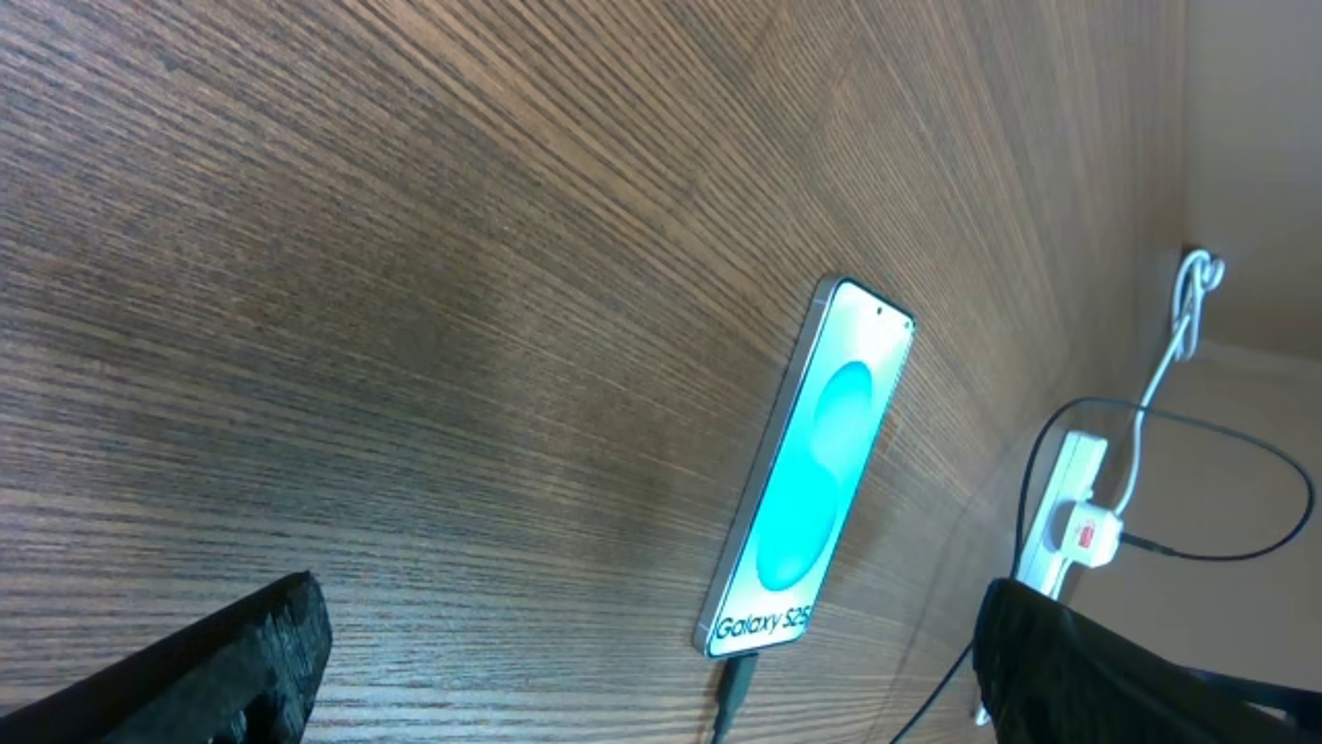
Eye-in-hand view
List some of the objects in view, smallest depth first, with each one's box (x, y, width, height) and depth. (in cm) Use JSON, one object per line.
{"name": "silver smartphone", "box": [694, 275, 221, 384], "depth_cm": 24.8}
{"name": "black charging cable", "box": [711, 653, 47, 91], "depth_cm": 26.8}
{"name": "white power adapter", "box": [1058, 500, 66, 68], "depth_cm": 54.6}
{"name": "white power strip", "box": [1014, 250, 211, 349], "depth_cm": 56.2}
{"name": "white cable", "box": [1115, 248, 110, 267], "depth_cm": 74.6}

